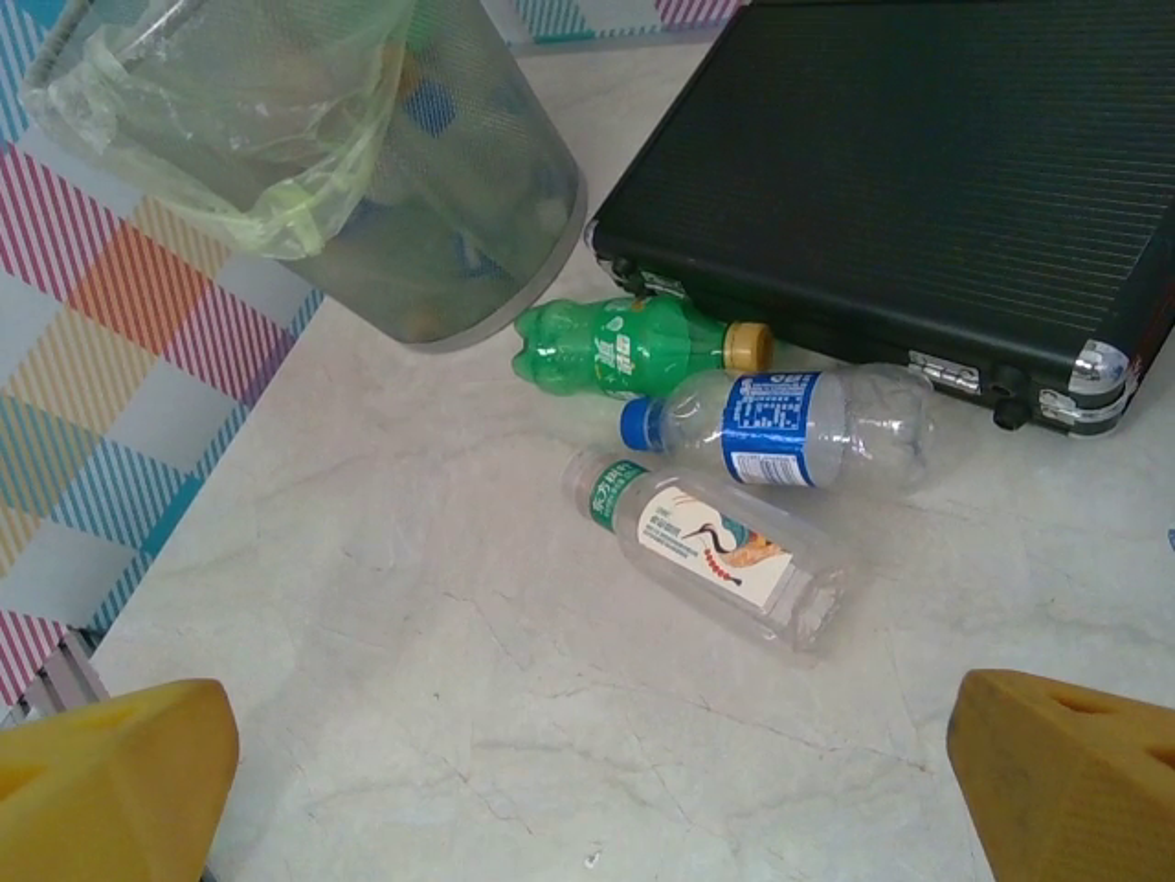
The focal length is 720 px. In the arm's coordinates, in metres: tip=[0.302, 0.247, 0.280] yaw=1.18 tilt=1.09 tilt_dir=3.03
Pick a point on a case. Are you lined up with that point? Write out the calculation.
Case: at (918, 166)
Where the gripper would land, going straight down: (892, 833)
Gap right in the picture ≈ 0.084 m
Gap up in the picture ≈ 0.279 m
Picture right, in the arm's axes = (cos(yaw), sin(yaw)) = (cos(1.18), sin(1.18)) = (0.381, 0.925)
Picture up, in the arm's axes = (-sin(yaw), cos(yaw)) = (-0.925, 0.381)
Move = gap right · picture right + gap up · picture up = 0.084 · (0.381, 0.925) + 0.279 · (-0.925, 0.381) = (-0.226, 0.184) m
Target = tip + move = (0.302, 0.247) + (-0.226, 0.184) = (0.076, 0.431) m
Distance to move = √((-0.226)² + 0.184²) = 0.291 m
Lined up (within 0.02 m)? 0.291 ≥ 0.02, so no
